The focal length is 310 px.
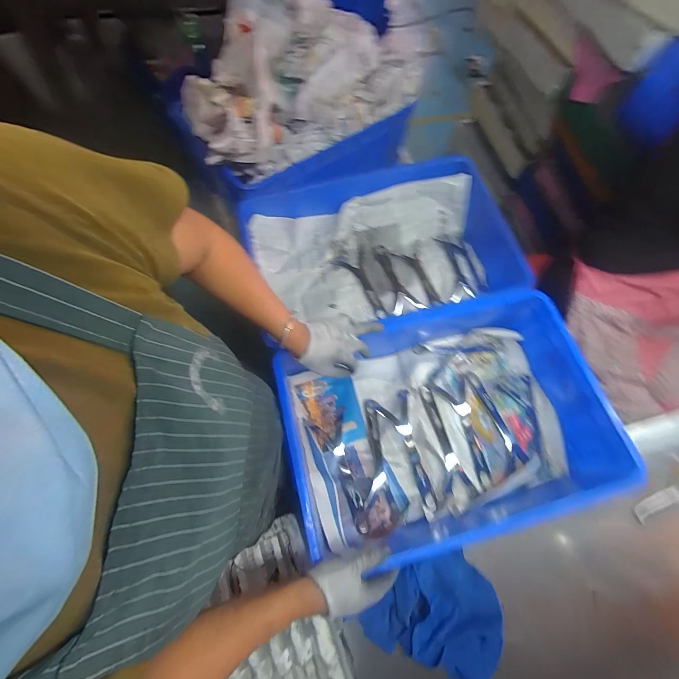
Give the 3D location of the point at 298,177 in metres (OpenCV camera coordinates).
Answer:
(-0.089, -0.357, 0.693)

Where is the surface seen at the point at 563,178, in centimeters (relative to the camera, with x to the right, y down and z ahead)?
(79.1, -57.0, 110.7)

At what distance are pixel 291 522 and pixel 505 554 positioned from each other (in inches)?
25.52

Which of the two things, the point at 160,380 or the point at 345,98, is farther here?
the point at 345,98

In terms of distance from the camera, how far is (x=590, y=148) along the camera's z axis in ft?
3.377

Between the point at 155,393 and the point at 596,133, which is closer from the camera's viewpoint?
the point at 155,393

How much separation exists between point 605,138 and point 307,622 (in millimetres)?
1479

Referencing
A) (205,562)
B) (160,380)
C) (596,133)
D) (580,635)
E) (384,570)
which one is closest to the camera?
(160,380)

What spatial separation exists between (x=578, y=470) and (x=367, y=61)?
96.7cm

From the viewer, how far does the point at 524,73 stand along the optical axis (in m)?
1.231

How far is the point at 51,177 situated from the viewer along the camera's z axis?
0.590ft

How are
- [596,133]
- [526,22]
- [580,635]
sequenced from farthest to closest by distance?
1. [526,22]
2. [596,133]
3. [580,635]

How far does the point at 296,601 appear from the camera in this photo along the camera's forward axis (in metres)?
0.379

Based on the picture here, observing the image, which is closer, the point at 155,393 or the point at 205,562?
the point at 155,393

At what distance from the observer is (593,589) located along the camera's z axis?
735 millimetres

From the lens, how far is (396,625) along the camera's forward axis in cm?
56.5

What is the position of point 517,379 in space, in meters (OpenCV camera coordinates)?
(0.377, 0.084, 0.664)

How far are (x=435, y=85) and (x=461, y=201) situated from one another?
161.6 cm

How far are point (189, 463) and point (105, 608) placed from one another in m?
0.090

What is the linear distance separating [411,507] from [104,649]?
48.7 cm

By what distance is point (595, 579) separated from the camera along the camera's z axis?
75.4 centimetres

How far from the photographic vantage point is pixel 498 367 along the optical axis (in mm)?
658

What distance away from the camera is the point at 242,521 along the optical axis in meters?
0.328
